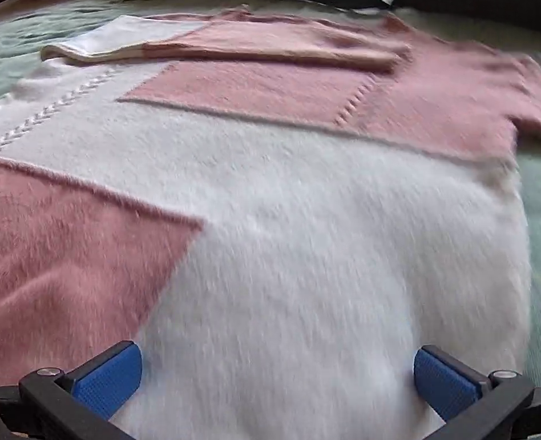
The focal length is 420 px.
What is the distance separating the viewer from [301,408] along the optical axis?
0.131 m

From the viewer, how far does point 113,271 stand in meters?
0.176

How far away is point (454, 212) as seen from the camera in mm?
192

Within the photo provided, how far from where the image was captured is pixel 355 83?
1.009 ft

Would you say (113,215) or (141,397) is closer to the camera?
(141,397)

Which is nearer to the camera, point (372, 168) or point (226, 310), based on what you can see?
point (226, 310)

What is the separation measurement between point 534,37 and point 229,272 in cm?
61.6

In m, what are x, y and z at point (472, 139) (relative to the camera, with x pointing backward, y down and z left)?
(-0.240, -0.052, -0.124)

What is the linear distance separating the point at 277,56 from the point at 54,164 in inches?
7.95

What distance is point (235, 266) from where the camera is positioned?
0.175 meters

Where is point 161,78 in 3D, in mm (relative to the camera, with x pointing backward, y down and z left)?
(-328, -117, 89)

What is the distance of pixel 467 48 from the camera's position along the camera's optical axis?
38.2 cm

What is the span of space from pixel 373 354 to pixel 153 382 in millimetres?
80

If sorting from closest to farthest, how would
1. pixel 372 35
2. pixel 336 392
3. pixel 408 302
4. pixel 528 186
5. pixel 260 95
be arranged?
1. pixel 336 392
2. pixel 408 302
3. pixel 528 186
4. pixel 260 95
5. pixel 372 35

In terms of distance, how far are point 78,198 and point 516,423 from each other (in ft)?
0.706

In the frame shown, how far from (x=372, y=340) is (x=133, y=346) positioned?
0.085 meters

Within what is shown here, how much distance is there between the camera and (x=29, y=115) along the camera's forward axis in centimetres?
30.1

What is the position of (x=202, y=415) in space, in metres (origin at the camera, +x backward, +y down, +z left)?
(-0.130, 0.065, 0.023)

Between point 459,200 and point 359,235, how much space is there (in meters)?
0.059

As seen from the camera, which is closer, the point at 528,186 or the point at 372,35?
the point at 528,186

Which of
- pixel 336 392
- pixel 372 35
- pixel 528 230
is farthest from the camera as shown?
pixel 372 35

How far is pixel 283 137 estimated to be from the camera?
25.0cm

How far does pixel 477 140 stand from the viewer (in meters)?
0.237
